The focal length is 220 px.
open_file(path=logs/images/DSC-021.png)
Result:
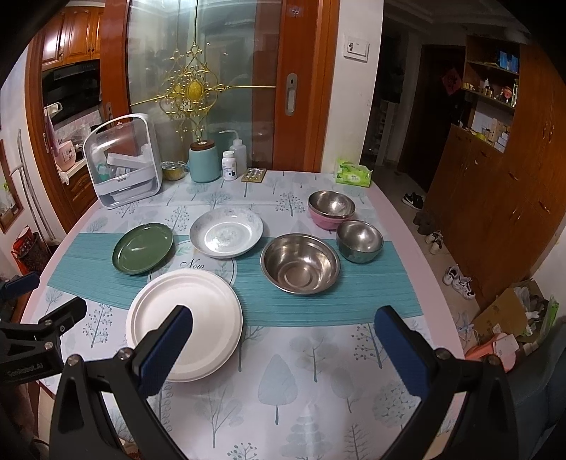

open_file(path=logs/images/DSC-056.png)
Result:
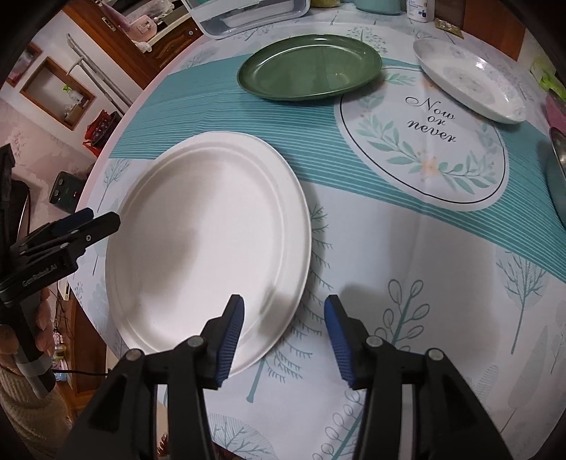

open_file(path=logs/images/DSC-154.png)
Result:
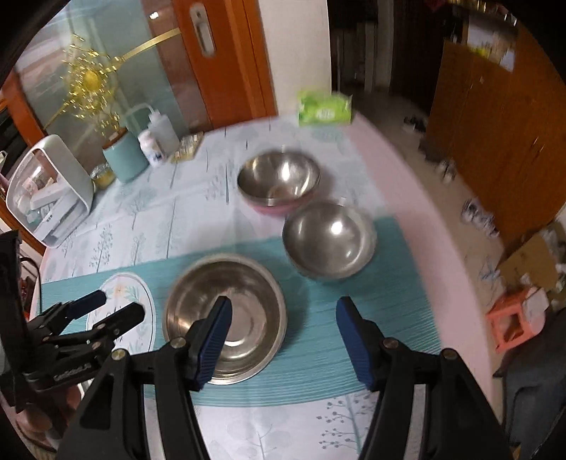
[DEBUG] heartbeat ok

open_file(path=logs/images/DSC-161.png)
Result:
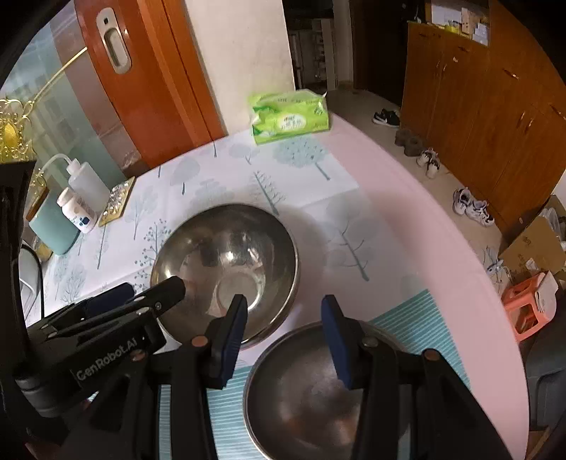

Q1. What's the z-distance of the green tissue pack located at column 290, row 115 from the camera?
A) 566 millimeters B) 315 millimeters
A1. B

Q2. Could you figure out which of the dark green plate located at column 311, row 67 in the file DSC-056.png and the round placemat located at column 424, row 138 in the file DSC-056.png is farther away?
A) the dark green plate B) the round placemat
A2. A

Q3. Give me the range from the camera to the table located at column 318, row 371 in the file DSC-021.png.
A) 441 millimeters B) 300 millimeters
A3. B

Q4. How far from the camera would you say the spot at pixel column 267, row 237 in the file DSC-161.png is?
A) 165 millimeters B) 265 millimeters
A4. A

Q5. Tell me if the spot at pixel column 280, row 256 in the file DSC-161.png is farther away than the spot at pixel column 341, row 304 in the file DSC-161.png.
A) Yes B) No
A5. B

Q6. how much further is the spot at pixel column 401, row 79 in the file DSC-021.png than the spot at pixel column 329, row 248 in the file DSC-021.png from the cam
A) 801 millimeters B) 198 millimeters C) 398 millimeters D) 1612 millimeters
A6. D

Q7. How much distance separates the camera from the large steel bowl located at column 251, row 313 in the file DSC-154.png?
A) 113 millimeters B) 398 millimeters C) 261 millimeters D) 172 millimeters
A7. C

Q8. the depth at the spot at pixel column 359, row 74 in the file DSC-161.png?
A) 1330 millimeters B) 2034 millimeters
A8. B

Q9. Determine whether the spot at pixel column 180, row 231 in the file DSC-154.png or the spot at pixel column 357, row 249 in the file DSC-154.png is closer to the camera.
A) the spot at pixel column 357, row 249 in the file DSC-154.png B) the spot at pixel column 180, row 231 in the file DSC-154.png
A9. A

